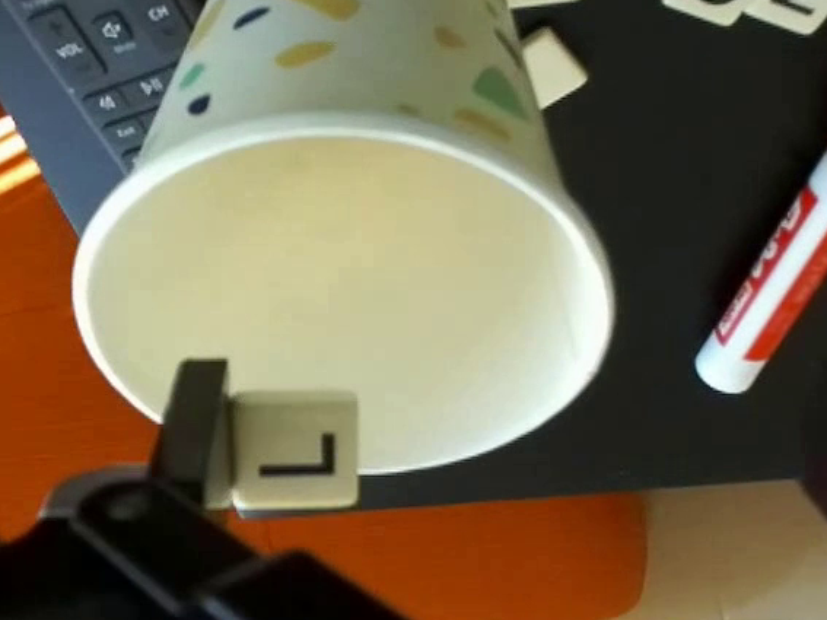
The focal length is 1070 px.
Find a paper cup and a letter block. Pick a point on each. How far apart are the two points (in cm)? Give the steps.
Paper cup: pixel (336, 44), depth ≈ 16.3 cm
Letter block: pixel (293, 450), depth ≈ 15.2 cm
Gap in the image plane ≈ 6.0 cm
Depth gap = 16.3 - 15.2 = 1.1 cm
Straight-line distance = √(gap in the image plane² + depth gap²) = √(6.0² + 1.1²) = 6.1 cm
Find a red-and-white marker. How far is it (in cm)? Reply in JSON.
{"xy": [817, 232], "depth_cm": 28.1}
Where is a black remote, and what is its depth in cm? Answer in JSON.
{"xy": [105, 8], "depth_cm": 24.4}
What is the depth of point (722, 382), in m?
0.335
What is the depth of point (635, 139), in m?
0.284
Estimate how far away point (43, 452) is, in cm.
63.7
